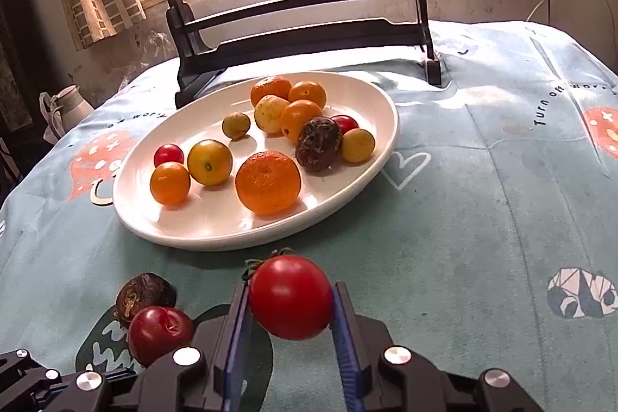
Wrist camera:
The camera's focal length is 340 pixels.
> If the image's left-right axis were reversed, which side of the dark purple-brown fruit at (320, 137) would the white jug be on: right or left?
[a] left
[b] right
b
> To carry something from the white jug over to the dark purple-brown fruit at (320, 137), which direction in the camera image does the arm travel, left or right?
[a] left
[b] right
b
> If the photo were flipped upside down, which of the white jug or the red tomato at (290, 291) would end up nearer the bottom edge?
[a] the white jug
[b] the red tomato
a
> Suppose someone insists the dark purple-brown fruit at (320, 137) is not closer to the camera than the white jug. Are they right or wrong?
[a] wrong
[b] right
a
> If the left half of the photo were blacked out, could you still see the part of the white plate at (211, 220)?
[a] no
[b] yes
a
